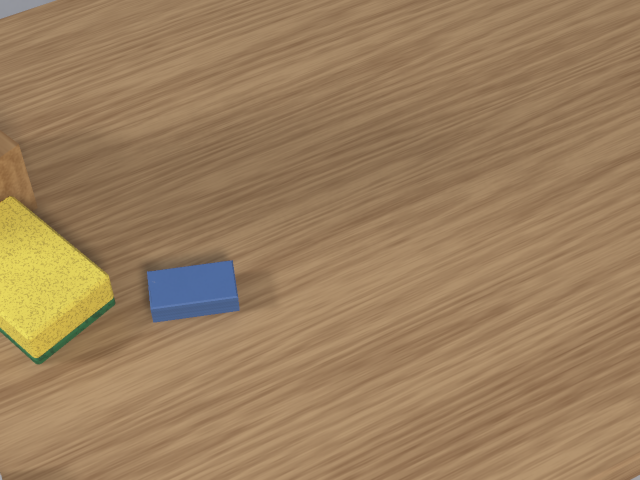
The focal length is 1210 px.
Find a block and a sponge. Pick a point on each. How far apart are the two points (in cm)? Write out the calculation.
Block: at (192, 291), depth ≈ 71.0 cm
Sponge: at (45, 284), depth ≈ 69.7 cm
Gap in the image plane ≈ 8.3 cm
Depth gap = 71.0 − 69.7 = 1.3 cm
Total distance = √(gap in the image plane² + depth gap²) = √(8.3² + 1.3²) = 8.4 cm
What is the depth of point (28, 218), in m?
0.73
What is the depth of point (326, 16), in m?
0.88
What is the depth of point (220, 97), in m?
0.83
